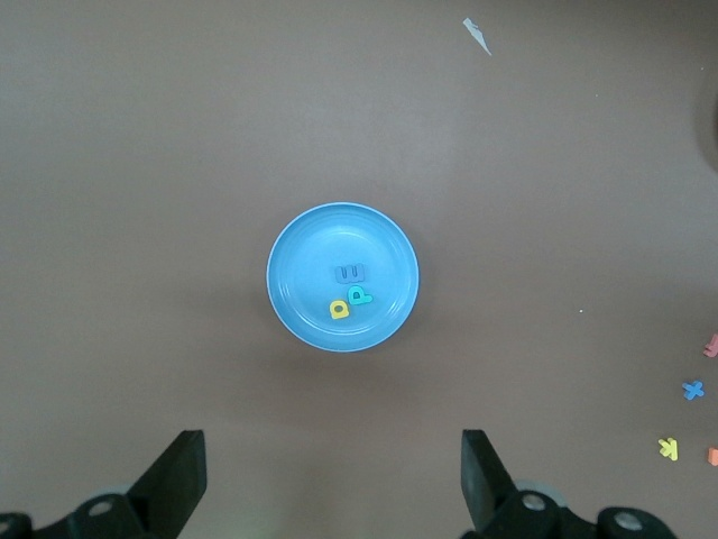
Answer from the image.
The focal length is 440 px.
Prompt: Depth of the blue plate from the viewer? Use m.
Response: 0.57

Prompt: What's the camera's distance to the spot at (126, 477)? Use m.
Response: 0.63

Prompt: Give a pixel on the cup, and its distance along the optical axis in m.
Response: Not in frame

Prompt: What's the z-distance of the spot at (40, 344) from the camera? Use m.
Response: 0.60

